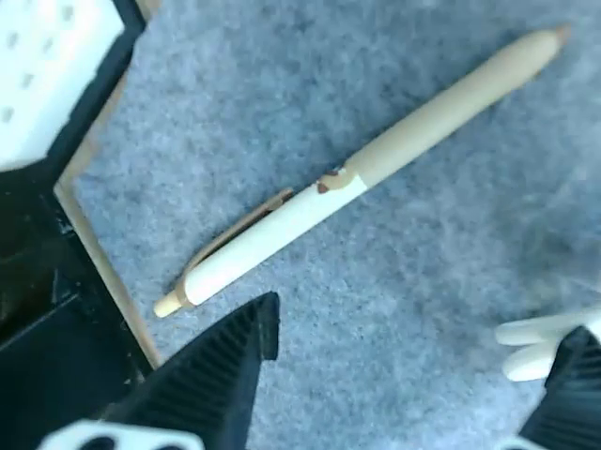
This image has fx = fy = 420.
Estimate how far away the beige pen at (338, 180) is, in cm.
12.2
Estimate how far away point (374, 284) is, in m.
0.135
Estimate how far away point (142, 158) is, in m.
0.127
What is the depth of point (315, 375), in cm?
14.2
